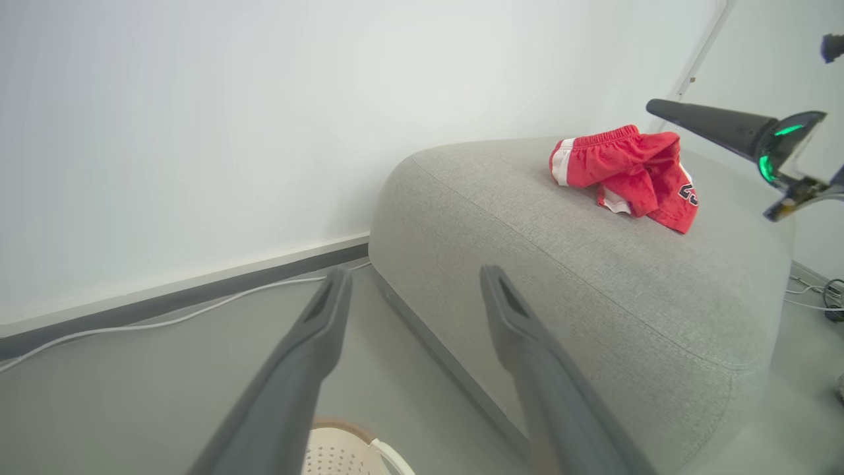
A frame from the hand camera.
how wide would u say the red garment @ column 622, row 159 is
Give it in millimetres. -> 102
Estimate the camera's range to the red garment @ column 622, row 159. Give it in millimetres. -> 398
